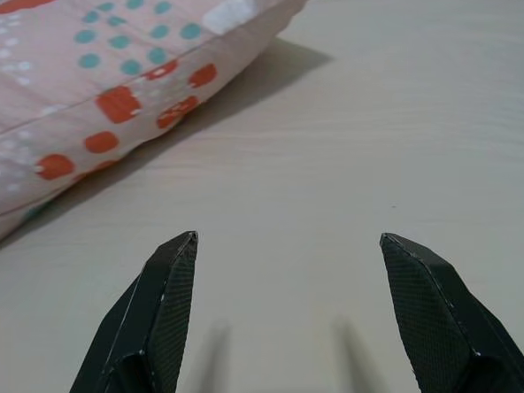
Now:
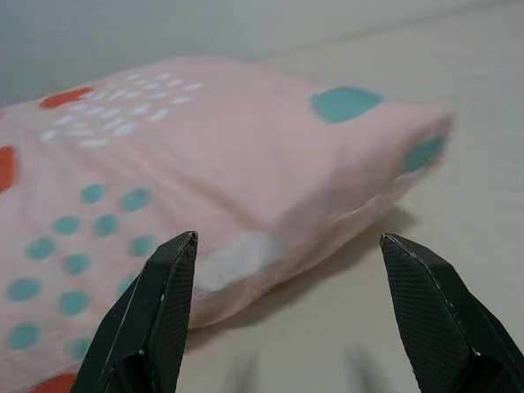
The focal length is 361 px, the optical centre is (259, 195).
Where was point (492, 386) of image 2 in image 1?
on the gripper
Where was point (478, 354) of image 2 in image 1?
on the gripper
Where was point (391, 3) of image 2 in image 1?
out of view
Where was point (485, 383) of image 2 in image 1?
on the gripper
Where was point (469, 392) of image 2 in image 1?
on the gripper
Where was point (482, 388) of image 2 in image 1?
on the gripper
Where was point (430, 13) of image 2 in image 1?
out of view
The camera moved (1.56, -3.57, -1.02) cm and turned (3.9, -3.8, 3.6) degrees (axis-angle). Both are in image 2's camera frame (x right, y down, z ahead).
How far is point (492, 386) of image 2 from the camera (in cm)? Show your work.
Match in image 1: it moves with the camera, so can't triangulate
Depth by eye ≈ 6.7 cm
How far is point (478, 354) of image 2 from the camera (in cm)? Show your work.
Match in image 1: it moves with the camera, so can't triangulate
Depth by eye ≈ 6.6 cm
